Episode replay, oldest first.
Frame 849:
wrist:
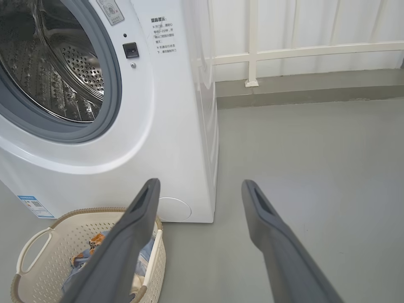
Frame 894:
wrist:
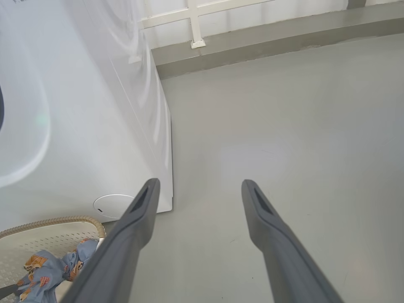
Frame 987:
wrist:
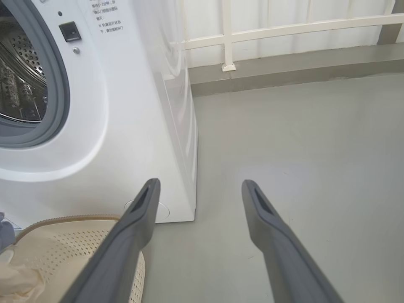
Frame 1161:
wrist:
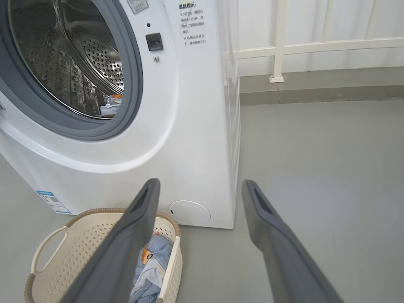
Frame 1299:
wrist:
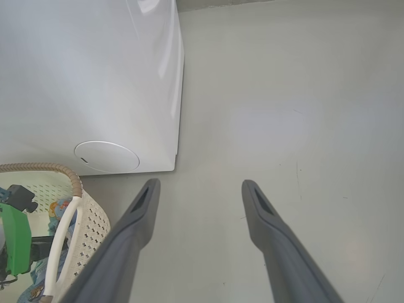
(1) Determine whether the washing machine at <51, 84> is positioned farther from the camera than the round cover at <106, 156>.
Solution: No
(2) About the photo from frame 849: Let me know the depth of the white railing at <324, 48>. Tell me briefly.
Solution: It's about 95.5 centimetres away.
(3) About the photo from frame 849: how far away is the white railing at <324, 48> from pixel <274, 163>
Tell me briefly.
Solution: Roughly 64.0 centimetres in a straight line.
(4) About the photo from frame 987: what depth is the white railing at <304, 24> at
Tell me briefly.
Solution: 90.7 centimetres or so.
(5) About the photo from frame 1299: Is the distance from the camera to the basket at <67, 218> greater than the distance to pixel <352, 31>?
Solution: No
